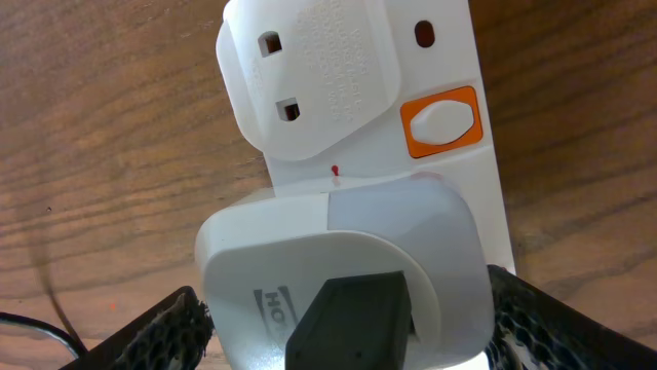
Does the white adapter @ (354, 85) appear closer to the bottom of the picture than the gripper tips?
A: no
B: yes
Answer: A
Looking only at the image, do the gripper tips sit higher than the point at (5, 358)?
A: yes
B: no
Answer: A
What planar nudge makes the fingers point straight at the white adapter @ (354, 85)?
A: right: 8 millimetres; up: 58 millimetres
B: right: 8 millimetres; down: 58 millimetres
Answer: A
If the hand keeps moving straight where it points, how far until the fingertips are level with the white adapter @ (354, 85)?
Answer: 19 millimetres
